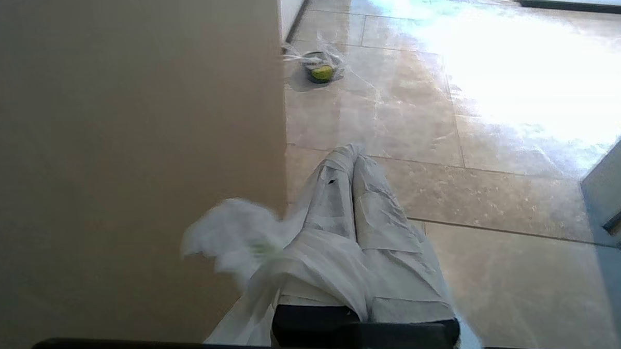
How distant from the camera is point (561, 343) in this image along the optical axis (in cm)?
73.8

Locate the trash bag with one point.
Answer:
(233, 242)

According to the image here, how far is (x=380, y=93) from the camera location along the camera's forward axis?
1424 mm

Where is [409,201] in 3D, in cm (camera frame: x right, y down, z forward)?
(30.4, 8.3, 101.8)

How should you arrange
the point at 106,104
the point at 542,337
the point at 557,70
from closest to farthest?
the point at 106,104, the point at 542,337, the point at 557,70

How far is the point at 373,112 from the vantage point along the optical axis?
1.330m

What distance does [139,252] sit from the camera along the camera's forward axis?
280 mm

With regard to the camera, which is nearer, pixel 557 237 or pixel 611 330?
pixel 611 330

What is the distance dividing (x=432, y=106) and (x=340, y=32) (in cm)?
75.5

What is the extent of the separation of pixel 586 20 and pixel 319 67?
182.8 centimetres

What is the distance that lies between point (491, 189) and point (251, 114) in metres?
0.854

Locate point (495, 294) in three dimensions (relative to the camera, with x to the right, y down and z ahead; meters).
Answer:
(0.460, 0.300, 0.816)

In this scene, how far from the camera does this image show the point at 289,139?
3.969 ft

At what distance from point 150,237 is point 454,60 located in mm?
1695

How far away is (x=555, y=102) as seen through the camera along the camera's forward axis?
1.403 meters

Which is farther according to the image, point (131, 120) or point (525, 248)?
point (525, 248)

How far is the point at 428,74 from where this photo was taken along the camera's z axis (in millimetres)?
1536

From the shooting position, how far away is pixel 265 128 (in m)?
0.657
